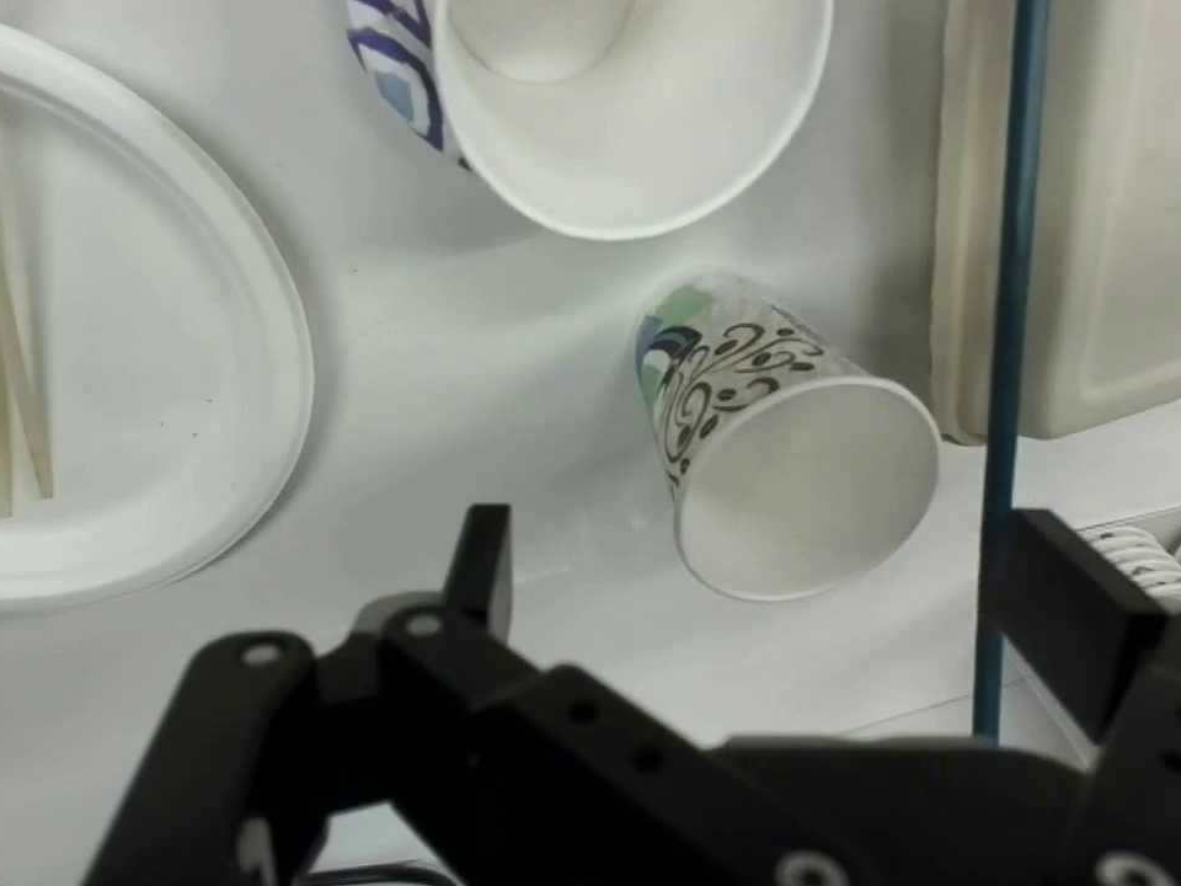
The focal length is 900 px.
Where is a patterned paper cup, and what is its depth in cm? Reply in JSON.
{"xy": [796, 438], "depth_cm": 27.1}
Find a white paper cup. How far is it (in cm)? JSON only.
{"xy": [615, 149], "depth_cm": 23.9}
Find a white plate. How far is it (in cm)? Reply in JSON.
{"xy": [150, 275], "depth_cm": 30.9}
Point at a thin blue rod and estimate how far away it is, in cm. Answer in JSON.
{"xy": [1031, 47], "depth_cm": 25.0}
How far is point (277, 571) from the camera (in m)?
0.397
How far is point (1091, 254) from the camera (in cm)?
29.9
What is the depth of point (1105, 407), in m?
0.343
